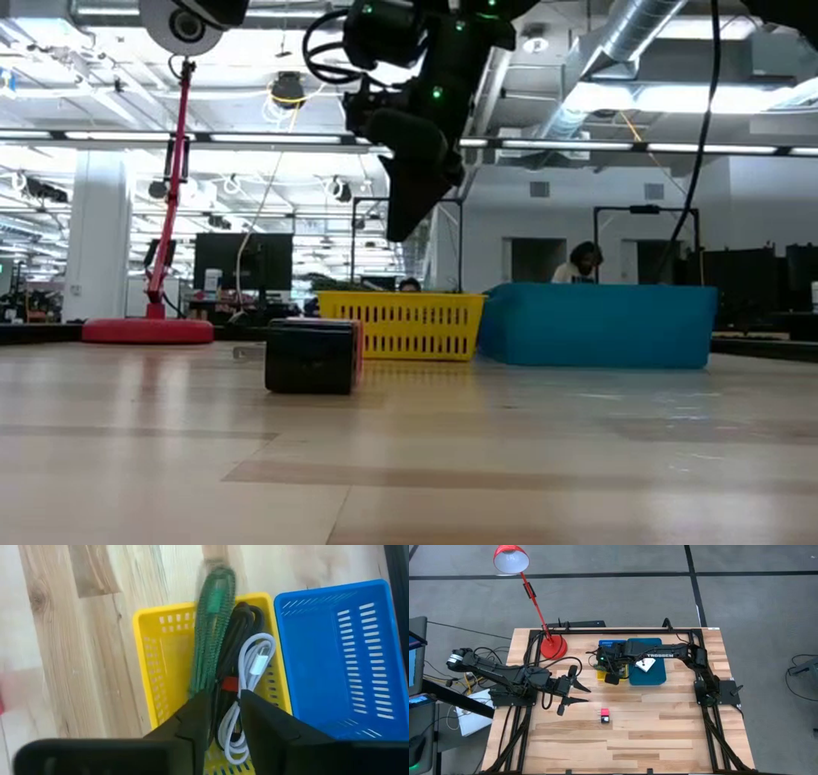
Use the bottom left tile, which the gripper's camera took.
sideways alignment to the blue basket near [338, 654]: 0.144 metres right
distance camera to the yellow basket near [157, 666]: 0.183 metres
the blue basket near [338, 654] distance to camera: 0.240 metres
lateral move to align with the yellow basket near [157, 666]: 0.052 metres left
